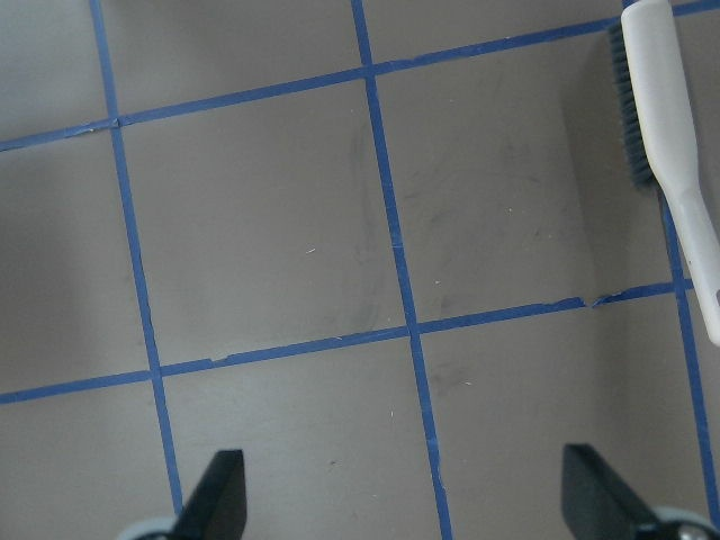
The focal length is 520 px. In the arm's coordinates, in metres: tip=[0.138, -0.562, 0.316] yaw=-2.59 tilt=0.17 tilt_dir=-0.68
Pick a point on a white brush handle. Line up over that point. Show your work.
White brush handle: pixel (699, 239)
Where the gripper would land: (399, 352)
Offset right in the picture ~ 0.230 m
Offset up in the picture ~ 0.089 m
Picture right, in the arm's axes = (cos(yaw), sin(yaw)) = (cos(-2.59), sin(-2.59)) = (-0.852, -0.524)
Picture up, in the arm's axes = (-sin(yaw), cos(yaw)) = (0.524, -0.852)
Move = offset right * picture right + offset up * picture up = 0.230 * (-0.852, -0.524) + 0.089 * (0.524, -0.852) = (-0.149, -0.196) m
Target = tip + move = (0.138, -0.562) + (-0.149, -0.196) = (-0.011, -0.758) m
Length of the move = sqrt((-0.149)**2 + (-0.196)**2) = 0.246 m
Lined up already (within 0.02 m)? 0.246 >= 0.02, so no
